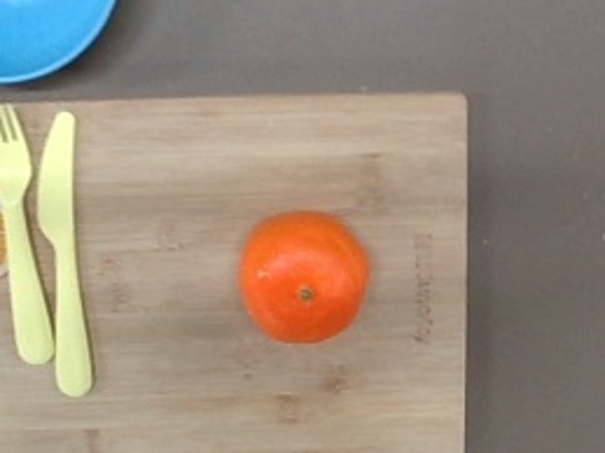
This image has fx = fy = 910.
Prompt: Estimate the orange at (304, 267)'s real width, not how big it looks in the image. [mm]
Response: 70 millimetres.

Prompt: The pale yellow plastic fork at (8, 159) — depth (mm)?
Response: 526 millimetres.

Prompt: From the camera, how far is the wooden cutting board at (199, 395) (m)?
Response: 0.557 metres.

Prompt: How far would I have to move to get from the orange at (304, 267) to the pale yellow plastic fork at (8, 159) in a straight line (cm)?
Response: 18.6 centimetres.

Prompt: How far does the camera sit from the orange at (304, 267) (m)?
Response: 0.487 metres.

